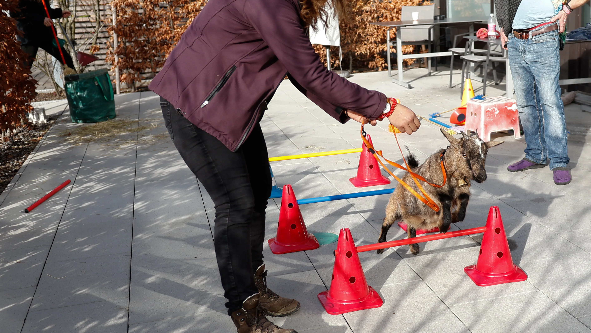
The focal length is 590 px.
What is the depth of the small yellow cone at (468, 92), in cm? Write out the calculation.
Edges: (469, 78), (464, 107)
True size ≈ 32.2 cm
Size in the image = √((469 − 464)² + (107 − 78)²) = 29 px
Depth = focal length × true size / size in the image = 590 × 32.2 / 29 = 655.1 cm
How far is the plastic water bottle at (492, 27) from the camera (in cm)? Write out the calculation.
Edges: (490, 13), (495, 37)
True size ≈ 31.0 cm
Size in the image = √((495 − 490)² + (37 − 13)²) = 25 px
Depth = focal length × true size / size in the image = 590 × 31.0 / 25 = 731.6 cm
